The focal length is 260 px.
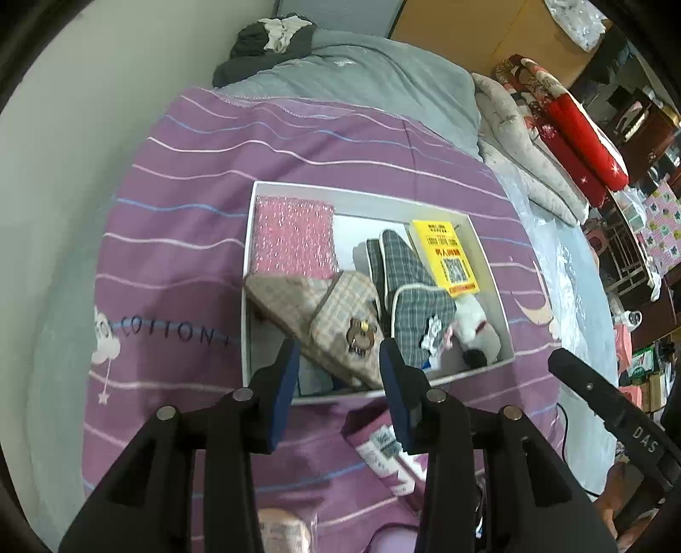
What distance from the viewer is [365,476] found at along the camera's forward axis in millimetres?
174

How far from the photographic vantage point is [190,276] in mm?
183

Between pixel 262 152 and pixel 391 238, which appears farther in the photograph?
pixel 262 152

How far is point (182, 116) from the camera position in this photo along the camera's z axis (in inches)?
9.29

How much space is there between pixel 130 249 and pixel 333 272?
0.605ft

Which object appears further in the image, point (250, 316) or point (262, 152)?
point (262, 152)

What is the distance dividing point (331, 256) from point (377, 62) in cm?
59.2

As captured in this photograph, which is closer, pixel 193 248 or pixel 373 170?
pixel 193 248

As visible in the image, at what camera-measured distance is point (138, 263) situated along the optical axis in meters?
0.17

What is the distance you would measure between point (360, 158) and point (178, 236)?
0.22 meters

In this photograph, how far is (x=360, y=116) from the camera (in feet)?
1.01

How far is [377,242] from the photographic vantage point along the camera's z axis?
22.9cm

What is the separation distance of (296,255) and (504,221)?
0.33 meters

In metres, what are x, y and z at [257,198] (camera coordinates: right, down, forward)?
(-0.076, -0.079, 0.233)

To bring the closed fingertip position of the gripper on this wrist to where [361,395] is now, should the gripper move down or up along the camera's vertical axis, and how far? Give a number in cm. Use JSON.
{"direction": "down", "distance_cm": 4.5}

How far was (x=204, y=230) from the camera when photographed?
0.21 metres

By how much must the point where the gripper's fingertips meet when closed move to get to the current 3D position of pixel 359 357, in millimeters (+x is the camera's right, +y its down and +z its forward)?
(16, 20, 50)

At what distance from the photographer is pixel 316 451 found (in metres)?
0.17

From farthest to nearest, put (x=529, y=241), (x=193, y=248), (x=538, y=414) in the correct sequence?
1. (x=529, y=241)
2. (x=538, y=414)
3. (x=193, y=248)

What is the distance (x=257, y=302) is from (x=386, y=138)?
28.0cm

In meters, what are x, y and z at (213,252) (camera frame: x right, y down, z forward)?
(-0.104, -0.024, 0.203)

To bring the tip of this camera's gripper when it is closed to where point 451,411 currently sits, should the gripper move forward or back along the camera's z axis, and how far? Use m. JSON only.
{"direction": "back", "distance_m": 0.064}

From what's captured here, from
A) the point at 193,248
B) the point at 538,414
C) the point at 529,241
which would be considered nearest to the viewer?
the point at 193,248

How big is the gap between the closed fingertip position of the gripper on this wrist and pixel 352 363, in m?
0.05

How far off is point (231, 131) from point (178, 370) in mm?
262

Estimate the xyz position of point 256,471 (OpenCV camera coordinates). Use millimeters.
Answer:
(-59, 141, 149)

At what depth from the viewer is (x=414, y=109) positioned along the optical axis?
0.49 m
